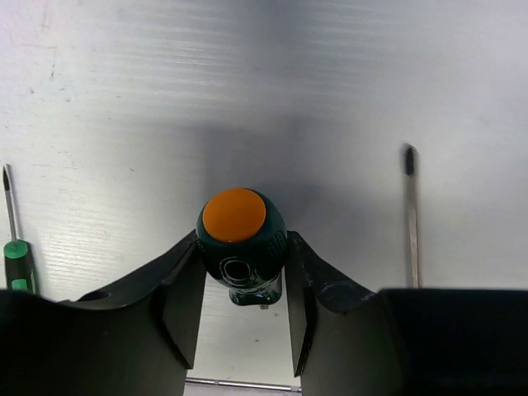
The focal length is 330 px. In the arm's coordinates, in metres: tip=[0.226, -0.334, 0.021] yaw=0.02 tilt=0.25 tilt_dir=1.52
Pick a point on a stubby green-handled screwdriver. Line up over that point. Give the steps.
Stubby green-handled screwdriver: pixel (17, 255)
Going straight down, the gripper lands at: (246, 237)
Error right in the picture ≈ -0.118 m
Error up in the picture ≈ -0.018 m
Picture right, in the arm's axes = (cos(yaw), sin(yaw)) = (cos(0.02), sin(0.02)) = (1.000, 0.020)
Picture up, in the arm's axes = (-sin(yaw), cos(yaw)) = (-0.020, 1.000)
Move = error right × picture right + error up × picture up = -0.118 × (1.000, 0.020) + (-0.018) × (-0.020, 1.000) = (-0.118, -0.020) m
Target = tip + move = (0.226, -0.334) + (-0.118, -0.020) = (0.108, -0.354) m
Length of the move = √((-0.118)² + (-0.020)²) = 0.120 m
Lined up already (within 0.02 m)? 0.120 ≥ 0.02, so no
